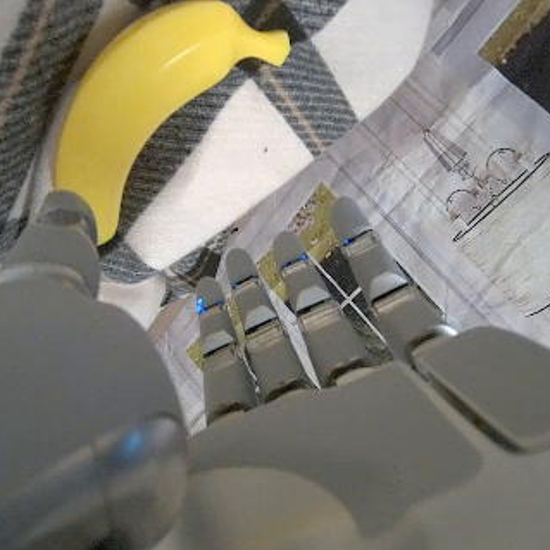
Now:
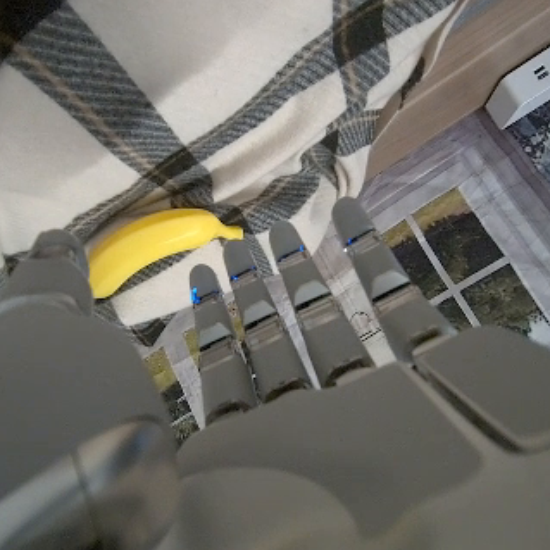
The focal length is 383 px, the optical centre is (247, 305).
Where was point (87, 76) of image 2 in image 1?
out of view
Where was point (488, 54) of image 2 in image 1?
out of view
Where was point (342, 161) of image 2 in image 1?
out of view
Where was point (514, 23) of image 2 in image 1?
out of view
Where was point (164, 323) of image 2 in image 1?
[217, 253]
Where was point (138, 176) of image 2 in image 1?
out of view
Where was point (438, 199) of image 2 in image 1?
out of view
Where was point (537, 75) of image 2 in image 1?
out of view
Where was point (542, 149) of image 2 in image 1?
out of view
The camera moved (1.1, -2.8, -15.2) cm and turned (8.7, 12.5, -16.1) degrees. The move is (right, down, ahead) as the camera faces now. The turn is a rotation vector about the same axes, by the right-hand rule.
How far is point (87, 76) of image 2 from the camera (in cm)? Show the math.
Match in image 1: out of view, so can't triangulate
Estimated depth ≈ 20.0 cm
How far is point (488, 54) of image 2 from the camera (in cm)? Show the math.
Match in image 1: out of view, so can't triangulate
Estimated depth ≈ 43.1 cm
